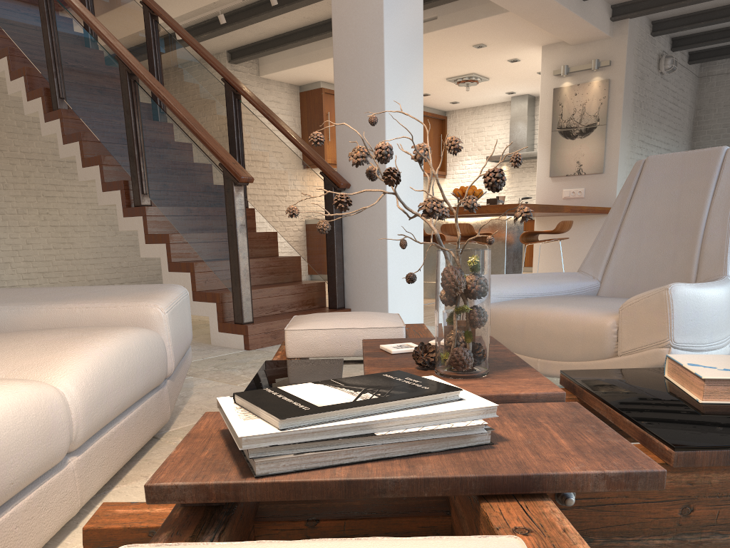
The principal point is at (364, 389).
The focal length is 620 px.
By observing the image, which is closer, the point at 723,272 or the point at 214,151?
the point at 723,272

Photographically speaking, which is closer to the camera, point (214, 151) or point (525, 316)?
point (525, 316)

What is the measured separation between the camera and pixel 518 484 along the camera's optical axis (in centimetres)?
83

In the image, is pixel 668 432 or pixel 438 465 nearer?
pixel 438 465

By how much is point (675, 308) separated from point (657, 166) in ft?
3.64

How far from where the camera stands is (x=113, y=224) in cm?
882

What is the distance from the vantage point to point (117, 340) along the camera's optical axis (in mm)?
1805

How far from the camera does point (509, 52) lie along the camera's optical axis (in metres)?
7.65

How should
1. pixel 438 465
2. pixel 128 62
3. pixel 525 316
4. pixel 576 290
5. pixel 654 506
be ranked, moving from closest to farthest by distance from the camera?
pixel 438 465 < pixel 654 506 < pixel 525 316 < pixel 576 290 < pixel 128 62

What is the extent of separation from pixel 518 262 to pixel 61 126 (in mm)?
4213

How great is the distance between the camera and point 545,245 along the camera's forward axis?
789 cm

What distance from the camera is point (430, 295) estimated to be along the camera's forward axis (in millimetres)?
6649

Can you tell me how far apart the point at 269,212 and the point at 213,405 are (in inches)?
105

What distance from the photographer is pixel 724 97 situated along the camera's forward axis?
30.0ft

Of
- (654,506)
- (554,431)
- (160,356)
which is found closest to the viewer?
(554,431)

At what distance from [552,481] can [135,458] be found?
5.20ft

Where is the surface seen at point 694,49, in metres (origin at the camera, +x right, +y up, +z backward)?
(4.55, 4.69, -8.57)

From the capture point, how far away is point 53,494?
141 centimetres

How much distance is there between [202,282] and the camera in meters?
4.18

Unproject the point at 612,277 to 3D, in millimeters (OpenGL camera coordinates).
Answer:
(1073, 485, -2693)

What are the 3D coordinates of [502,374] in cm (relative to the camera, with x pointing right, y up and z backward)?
(31, 3, -140)

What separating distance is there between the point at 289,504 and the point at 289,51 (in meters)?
8.40

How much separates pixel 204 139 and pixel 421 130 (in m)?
1.56
